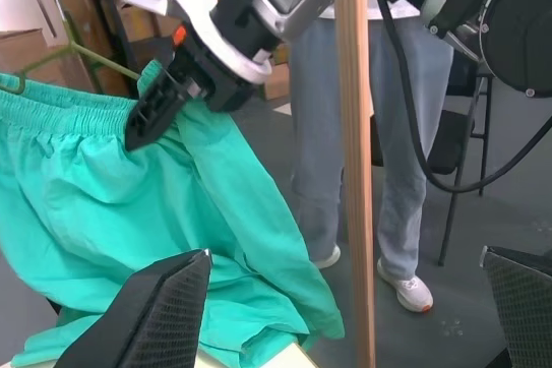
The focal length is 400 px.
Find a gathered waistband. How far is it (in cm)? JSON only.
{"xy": [48, 109], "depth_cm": 31.3}
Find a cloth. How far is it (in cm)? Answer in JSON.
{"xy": [86, 210], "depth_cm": 32.6}
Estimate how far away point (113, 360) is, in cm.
6.0
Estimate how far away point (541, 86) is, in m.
0.23
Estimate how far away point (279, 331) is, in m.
0.34
